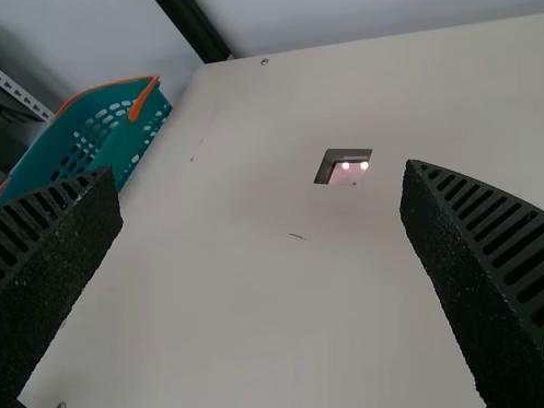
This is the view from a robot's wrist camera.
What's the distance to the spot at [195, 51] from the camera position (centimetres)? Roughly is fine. Roughly 87 centimetres from the viewpoint.
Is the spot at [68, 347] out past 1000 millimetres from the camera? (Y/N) N
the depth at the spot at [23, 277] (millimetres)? 82 millimetres or so.
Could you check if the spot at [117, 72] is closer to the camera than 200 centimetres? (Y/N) Y
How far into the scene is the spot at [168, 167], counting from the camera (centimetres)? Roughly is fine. It's roughly 68 centimetres from the lens.
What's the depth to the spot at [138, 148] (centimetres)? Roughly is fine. The camera is 74 centimetres from the spot at [138, 148].
